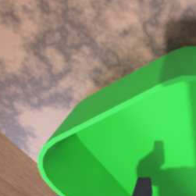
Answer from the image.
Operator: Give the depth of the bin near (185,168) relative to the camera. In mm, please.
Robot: ~230 millimetres
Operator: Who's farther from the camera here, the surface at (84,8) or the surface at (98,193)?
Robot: the surface at (98,193)
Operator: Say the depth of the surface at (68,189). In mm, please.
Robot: ~214 millimetres
